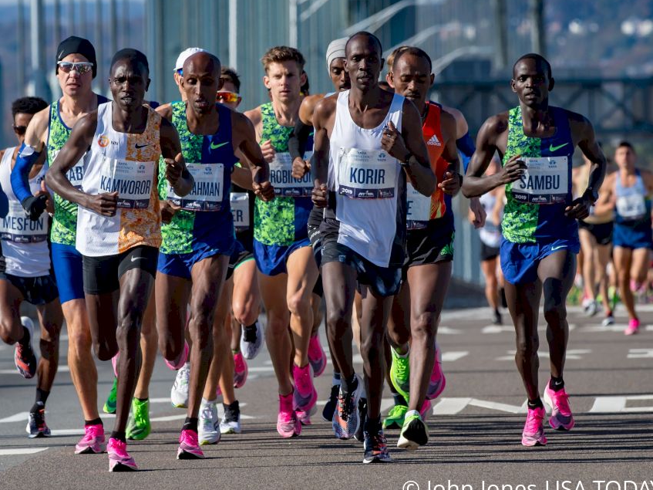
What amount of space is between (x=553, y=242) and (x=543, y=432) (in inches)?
44.1

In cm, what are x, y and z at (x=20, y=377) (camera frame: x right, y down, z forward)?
(-270, 117, 3209)

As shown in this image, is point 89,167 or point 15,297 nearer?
point 89,167

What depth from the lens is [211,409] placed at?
65.7 ft

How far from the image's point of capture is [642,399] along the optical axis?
24452 mm

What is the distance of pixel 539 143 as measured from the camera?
19909mm

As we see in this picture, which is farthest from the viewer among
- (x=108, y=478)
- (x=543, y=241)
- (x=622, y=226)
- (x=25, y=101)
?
(x=622, y=226)

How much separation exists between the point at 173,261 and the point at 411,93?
5.13 ft

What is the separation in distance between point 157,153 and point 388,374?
371cm

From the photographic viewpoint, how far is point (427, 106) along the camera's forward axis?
19620mm

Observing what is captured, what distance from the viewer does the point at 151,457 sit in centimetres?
1866

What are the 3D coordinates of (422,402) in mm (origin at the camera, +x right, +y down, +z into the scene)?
(487, 795, 18398)

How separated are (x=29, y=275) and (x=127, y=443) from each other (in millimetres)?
2055

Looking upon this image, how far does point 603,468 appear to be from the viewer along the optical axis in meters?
16.9

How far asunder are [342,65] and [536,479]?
17.0 ft

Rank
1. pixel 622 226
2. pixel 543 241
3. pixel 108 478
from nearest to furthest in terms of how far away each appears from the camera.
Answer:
pixel 108 478, pixel 543 241, pixel 622 226

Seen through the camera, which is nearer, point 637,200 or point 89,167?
point 89,167

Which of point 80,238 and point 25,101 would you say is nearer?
point 80,238

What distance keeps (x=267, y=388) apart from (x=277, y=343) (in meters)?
6.79

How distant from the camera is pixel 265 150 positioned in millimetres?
21560

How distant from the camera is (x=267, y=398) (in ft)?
86.2

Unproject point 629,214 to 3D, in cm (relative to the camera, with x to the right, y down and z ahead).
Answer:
(334, -33, 4008)

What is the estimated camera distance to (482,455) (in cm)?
1821
